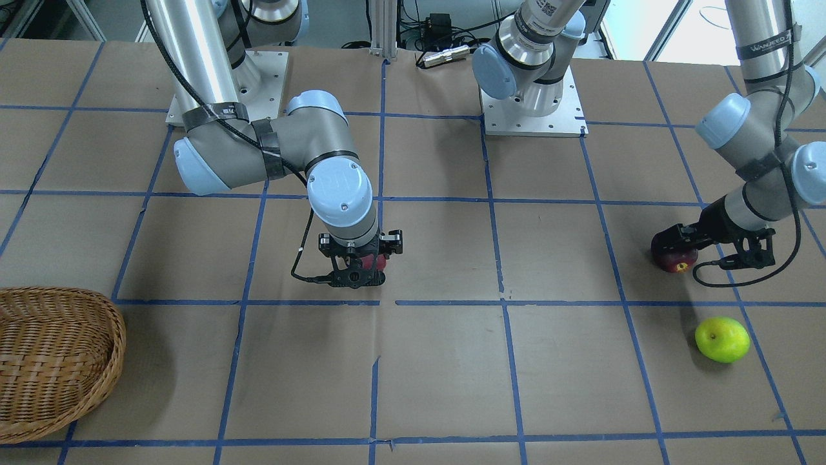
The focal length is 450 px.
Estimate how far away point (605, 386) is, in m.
0.80
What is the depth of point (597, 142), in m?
1.08
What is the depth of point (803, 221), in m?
0.99
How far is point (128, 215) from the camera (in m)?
0.92
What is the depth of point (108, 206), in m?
0.93
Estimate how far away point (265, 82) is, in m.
1.10
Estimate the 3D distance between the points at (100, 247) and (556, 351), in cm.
89.8
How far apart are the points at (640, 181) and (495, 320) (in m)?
0.50
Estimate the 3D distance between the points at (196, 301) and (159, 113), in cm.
50.5
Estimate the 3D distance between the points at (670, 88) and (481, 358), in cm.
90.2
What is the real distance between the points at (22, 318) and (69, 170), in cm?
35.0
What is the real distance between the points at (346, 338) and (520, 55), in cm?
62.0
